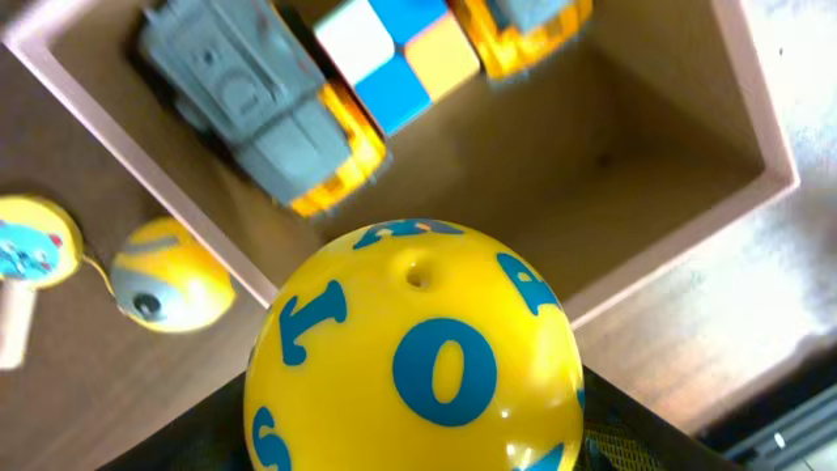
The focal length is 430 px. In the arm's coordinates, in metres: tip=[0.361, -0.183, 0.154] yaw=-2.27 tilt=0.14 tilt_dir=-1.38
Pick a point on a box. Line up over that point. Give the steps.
Box: at (599, 158)
Where the gripper would land: (393, 199)
Gap right in the picture: about 0.121 m
Gap up in the picture: about 0.024 m
Picture right, in the arm's axes = (cos(yaw), sin(yaw)) = (cos(-2.27), sin(-2.27)) = (-0.644, -0.765)
Picture up, in the arm's axes = (-sin(yaw), cos(yaw)) = (0.765, -0.644)
Move = gap right * picture right + gap up * picture up = 0.121 * (-0.644, -0.765) + 0.024 * (0.765, -0.644) = (-0.060, -0.108) m
Target = tip + move = (0.361, -0.183) + (-0.060, -0.108) = (0.301, -0.291) m
Distance to move = sqrt((-0.060)^2 + (-0.108)^2) = 0.124 m
Lined up before the move (within 0.02 m)? 0.124 >= 0.02, so no
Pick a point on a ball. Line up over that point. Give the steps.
Ball: at (413, 372)
Where the gripper would land: (393, 199)
Gap right in the picture: about -0.002 m
Gap up in the picture: about 0.024 m (measured in the arm's xy plane; from this camera angle, the point appears below the landing spot)
Picture right, in the arm's axes = (cos(yaw), sin(yaw)) = (cos(-2.27), sin(-2.27)) = (-0.644, -0.765)
Picture up, in the arm's axes = (-sin(yaw), cos(yaw)) = (0.765, -0.644)
Move = gap right * picture right + gap up * picture up = -0.002 * (-0.644, -0.765) + 0.024 * (0.765, -0.644) = (0.020, -0.014) m
Target = tip + move = (0.361, -0.183) + (0.020, -0.014) = (0.381, -0.197) m
Distance to move = sqrt(0.020^2 + (-0.014)^2) = 0.024 m
Lined up before the move (within 0.02 m)? 0.024 >= 0.02, so no
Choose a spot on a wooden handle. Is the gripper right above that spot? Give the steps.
Wooden handle: at (24, 295)
Where the gripper would land: (393, 199)
Gap right in the picture: about -0.206 m
Gap up in the picture: about -0.049 m
Picture right, in the arm's axes = (cos(yaw), sin(yaw)) = (cos(-2.27), sin(-2.27)) = (-0.644, -0.765)
Picture up, in the arm's axes = (-sin(yaw), cos(yaw)) = (0.765, -0.644)
Move = gap right * picture right + gap up * picture up = -0.206 * (-0.644, -0.765) + (-0.049) * (0.765, -0.644) = (0.095, 0.189) m
Target = tip + move = (0.361, -0.183) + (0.095, 0.189) = (0.456, 0.006) m
Distance to move = sqrt(0.095^2 + 0.189^2) = 0.212 m
Lined up (within 0.02 m)? 0.212 >= 0.02, so no
